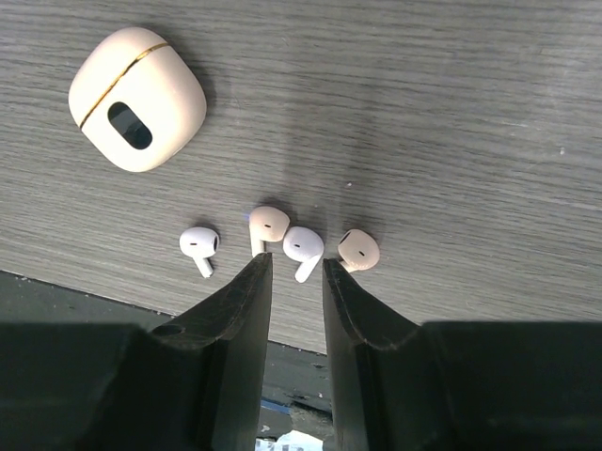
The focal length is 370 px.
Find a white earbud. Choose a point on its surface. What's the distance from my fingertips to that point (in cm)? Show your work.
Where the fingertips would meet: at (295, 269), depth: about 14.9 cm
White earbud: at (199, 241), depth: about 17.3 cm
Forward = object depth - fingertip depth = 17.3 - 14.9 = 2.4 cm
Right of the fingertips: about -4.6 cm
Down from the fingertips: about -1.0 cm
Distance = sqrt(forward^2 + right^2 + down^2) = sqrt(2.4^2 + (-4.6)^2 + (-1.0)^2) = 5.3 cm
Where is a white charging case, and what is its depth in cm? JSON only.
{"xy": [136, 101], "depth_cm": 13.0}
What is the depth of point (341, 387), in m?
0.079
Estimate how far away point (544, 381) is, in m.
0.031
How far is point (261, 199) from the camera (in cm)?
16.5
